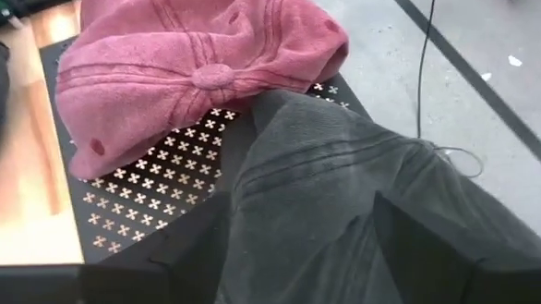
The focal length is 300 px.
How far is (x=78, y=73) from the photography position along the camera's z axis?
0.15 metres

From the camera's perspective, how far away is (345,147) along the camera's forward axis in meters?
0.14

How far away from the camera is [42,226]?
1.111 feet

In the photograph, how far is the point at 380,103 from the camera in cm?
131.6

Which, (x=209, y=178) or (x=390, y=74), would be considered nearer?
(x=209, y=178)

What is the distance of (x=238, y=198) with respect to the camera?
136 mm

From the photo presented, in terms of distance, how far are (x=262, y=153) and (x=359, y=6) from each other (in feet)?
5.52

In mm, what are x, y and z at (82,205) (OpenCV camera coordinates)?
(-127, 36, 204)

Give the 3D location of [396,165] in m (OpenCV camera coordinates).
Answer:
(0.065, 0.007, 0.153)

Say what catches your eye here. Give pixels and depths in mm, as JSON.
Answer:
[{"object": "grey hat", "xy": [334, 187], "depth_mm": 137}]

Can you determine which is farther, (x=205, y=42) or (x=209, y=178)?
(x=209, y=178)

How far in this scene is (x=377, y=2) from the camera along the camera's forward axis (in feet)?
5.12

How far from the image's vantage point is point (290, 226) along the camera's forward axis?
0.440 ft

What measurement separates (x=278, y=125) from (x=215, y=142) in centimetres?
9.0

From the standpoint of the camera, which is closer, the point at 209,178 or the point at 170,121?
the point at 170,121

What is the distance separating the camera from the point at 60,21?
457mm

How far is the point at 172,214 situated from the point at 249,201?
0.09 meters
